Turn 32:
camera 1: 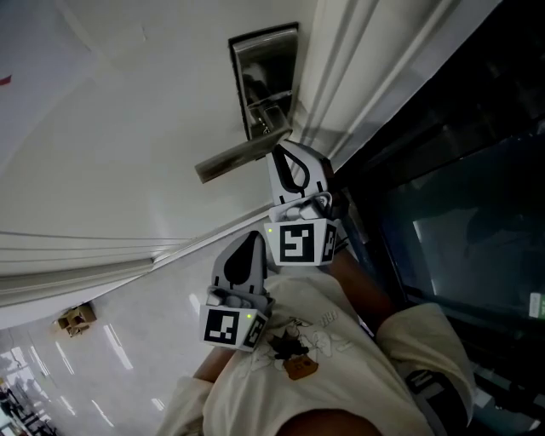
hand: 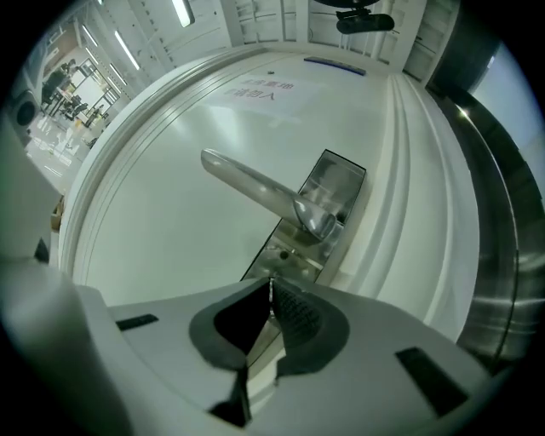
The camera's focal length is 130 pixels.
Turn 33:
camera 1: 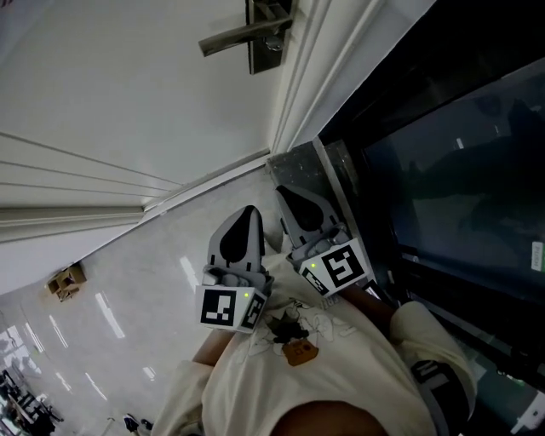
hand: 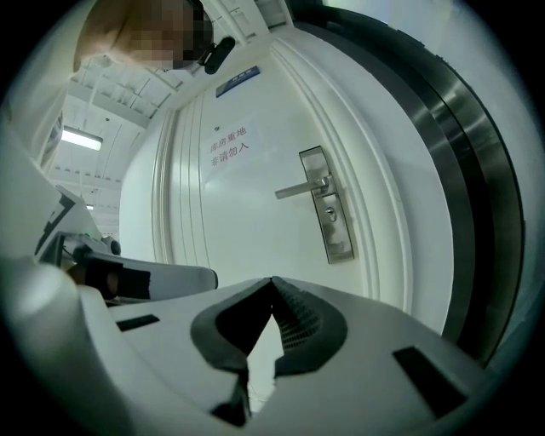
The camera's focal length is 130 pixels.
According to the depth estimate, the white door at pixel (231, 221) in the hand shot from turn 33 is 0.438 m from the camera.
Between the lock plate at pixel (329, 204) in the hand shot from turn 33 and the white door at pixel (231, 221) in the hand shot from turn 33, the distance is 0.320 m.
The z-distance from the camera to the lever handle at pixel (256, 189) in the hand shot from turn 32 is 0.097 m.
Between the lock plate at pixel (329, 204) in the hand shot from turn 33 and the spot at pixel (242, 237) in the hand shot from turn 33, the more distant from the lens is the spot at pixel (242, 237) in the hand shot from turn 33.
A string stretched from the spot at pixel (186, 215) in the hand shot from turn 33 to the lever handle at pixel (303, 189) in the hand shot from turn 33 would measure 0.536 m.
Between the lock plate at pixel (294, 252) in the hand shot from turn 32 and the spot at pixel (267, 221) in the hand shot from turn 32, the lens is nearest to the lock plate at pixel (294, 252) in the hand shot from turn 32.
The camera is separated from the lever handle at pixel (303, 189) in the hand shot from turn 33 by 0.298 m.
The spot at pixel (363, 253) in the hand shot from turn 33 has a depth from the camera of 0.263 m.
